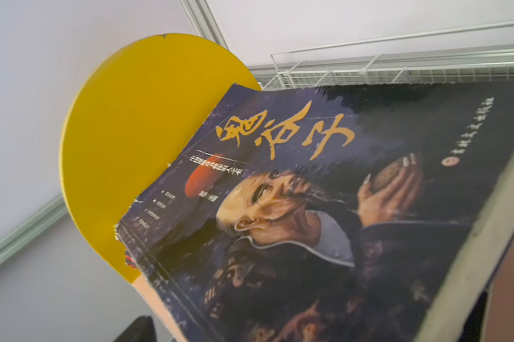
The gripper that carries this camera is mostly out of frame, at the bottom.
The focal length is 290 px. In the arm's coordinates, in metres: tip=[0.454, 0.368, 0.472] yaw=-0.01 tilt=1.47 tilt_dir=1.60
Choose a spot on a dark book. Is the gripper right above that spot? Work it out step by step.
Dark book: at (316, 237)
Spot straight below the gripper: (260, 333)
Offset right in the image ~ 0.026 m
Offset up in the image ~ 0.020 m
Image right, in the arm's axes = (cos(yaw), sin(yaw)) = (cos(-0.01), sin(-0.01)) = (1.000, -0.010)
Image up, in the arm's axes = (-sin(yaw), cos(yaw)) = (0.010, 1.000)
Move = offset right * image right + offset up * image up = 0.026 * (1.000, -0.010) + 0.020 * (0.010, 1.000) = (0.026, 0.020) m
New position = tip + move = (0.454, 0.368) + (0.026, 0.020) = (0.480, 0.388) m
Length of the move = sqrt(0.026**2 + 0.020**2) = 0.033 m
Lined up (within 0.02 m)? 0.033 >= 0.02, so no
